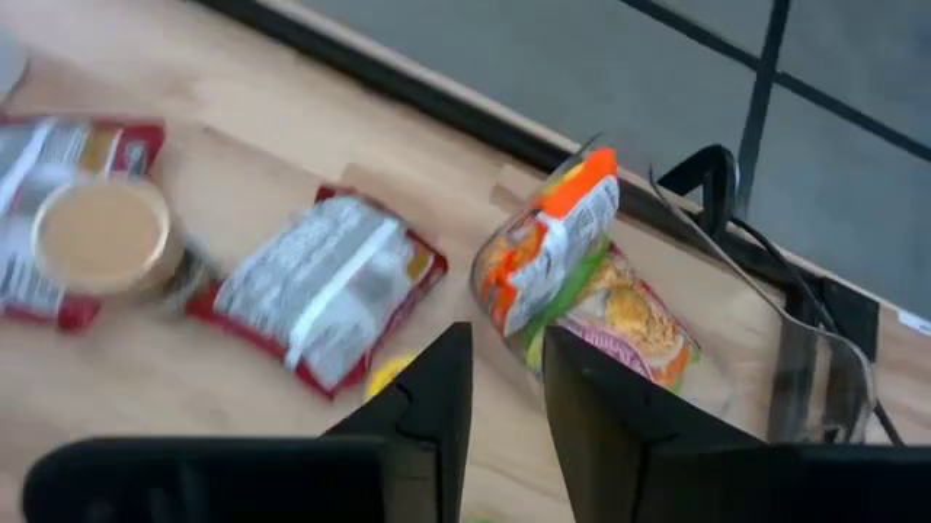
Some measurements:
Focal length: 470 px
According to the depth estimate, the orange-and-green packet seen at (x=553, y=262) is 277 mm from the camera.
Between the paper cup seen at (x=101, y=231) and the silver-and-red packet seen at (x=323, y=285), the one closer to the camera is the paper cup.
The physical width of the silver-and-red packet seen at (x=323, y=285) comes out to 98 mm.
